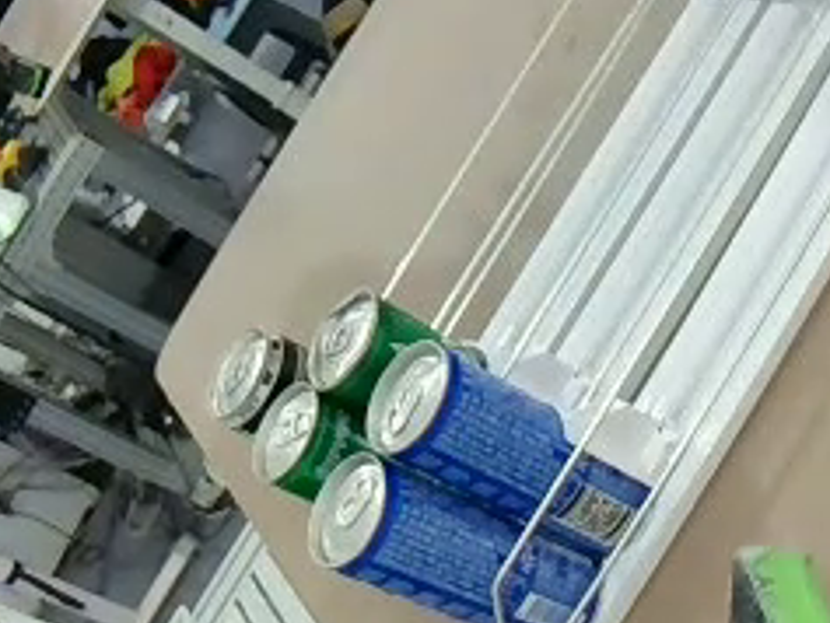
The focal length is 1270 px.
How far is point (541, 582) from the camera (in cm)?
55.6
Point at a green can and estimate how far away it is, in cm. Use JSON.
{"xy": [309, 439], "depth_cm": 58.2}
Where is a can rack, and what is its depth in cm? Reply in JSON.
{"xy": [730, 152], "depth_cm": 66.5}
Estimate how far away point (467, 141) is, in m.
0.905
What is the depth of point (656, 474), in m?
0.583
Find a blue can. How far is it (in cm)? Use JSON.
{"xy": [450, 421], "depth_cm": 51.6}
